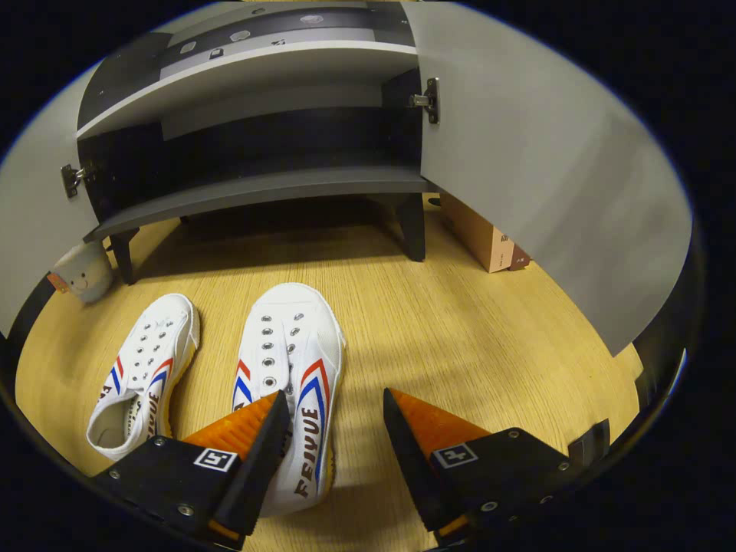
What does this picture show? A gripper with black and orange fingers is reaching toward a pair of white striped sneakers on the floor in front of an open cabinet.
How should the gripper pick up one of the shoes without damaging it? Pinch it gently by the sides or heel.
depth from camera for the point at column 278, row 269 0.340 meters
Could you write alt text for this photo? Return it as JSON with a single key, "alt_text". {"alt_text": "Fisheye view of a pair of white sneakers with red and blue stripes on a wood-look floor, in front of an open, empty cabinet, with gripper fingers in the foreground."}
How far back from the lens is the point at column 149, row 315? 0.195 meters
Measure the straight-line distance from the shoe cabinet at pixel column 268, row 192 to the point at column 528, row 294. 0.386 meters
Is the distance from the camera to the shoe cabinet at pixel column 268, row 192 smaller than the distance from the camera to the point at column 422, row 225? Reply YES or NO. YES
